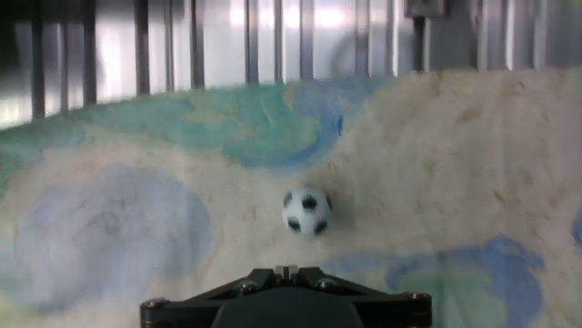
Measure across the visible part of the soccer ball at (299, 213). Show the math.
Actual size ≈ 3.2 cm
Edge pixels: (282, 213), (331, 213)
Apparent size = 331 − 282 = 49 px
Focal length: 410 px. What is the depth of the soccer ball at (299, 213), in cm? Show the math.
Distance = focal length × actual size / apparent size = 410 × 3.2 / 49 = 26.8 cm
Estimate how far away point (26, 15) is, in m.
0.29
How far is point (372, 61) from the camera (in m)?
0.28
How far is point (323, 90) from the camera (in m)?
0.28
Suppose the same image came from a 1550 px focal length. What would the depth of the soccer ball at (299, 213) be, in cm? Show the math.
Distance = focal length × actual size / apparent size = 1550 × 3.2 / 49 = 101.2 cm
